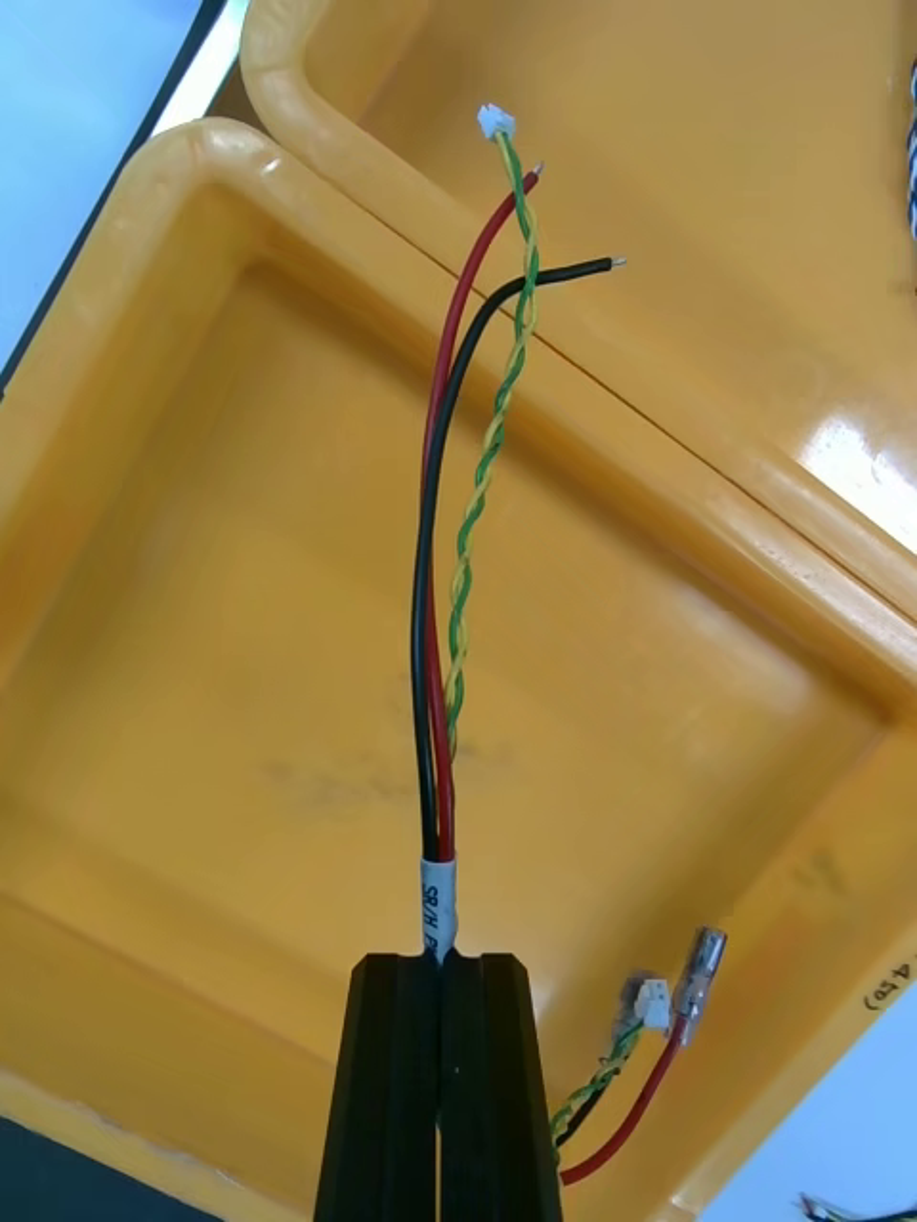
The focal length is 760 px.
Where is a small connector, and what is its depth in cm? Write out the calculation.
Position in the image: (692, 995)
Edges: (683, 1019), (713, 928)
Size in pixels = sqrt((713 - 683)**2 + (1019 - 928)**2) = 96 px
True size ~ 3.9 cm
Distance from the camera = focal length * true size / size in pixels = 760 * 3.9 / 96 = 30.9 cm
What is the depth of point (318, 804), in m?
0.300
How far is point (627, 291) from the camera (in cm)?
26.1
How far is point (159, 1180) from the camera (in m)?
0.261
